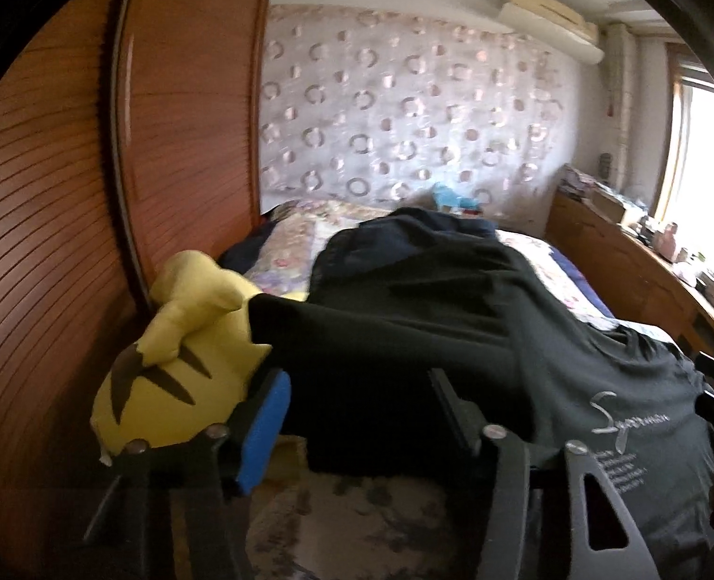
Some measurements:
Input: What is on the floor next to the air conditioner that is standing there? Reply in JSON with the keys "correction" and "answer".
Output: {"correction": "The air conditioner is not standing on the floor; it is mounted high on the wall.", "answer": null}
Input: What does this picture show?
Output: It shows a bedroom with dark clothes and a yellow plush toy in the foreground, and a bed with floral bedding behind them.
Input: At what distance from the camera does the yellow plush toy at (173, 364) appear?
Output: 31.9cm
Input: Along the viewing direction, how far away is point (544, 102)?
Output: 146.4cm
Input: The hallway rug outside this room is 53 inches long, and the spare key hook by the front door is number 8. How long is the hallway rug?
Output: The hallway rug is 53 inches long.
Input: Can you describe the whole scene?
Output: This is a bedroom with reddish-brown wood panels on the left, a patterned back wall and a bright window on the right. Dark clothes and a yellow plush toy with dark stripes are in front of a bed with floral bedding. A long wooden cabinet with many small items on it stands near the window, and black gripper parts, one with a blue piece, show along the bottom.
